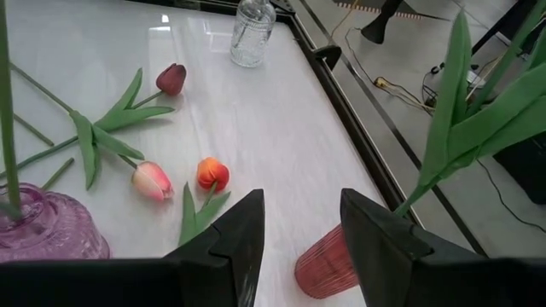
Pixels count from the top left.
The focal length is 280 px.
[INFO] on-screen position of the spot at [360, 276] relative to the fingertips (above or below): below
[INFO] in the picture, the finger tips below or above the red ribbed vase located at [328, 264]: above
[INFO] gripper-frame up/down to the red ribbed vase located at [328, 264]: 12.3 cm down
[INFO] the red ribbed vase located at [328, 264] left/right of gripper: right
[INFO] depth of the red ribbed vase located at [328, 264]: 24.6 cm
